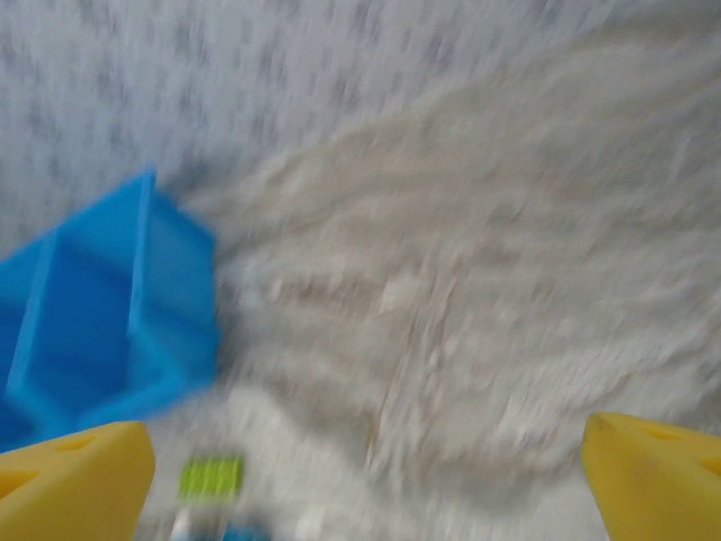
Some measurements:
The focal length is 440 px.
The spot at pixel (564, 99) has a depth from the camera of 412 mm.
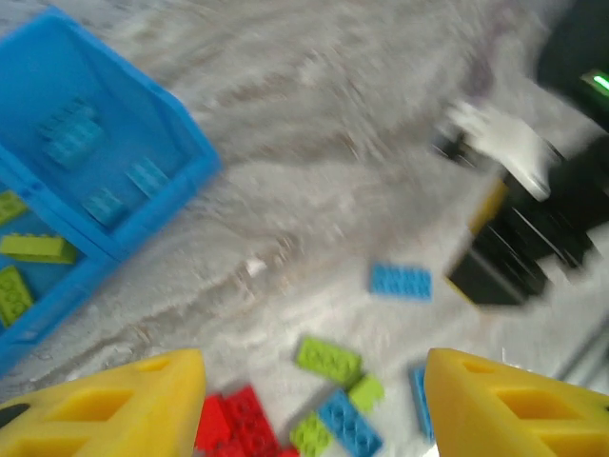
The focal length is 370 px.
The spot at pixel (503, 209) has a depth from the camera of 237 mm.
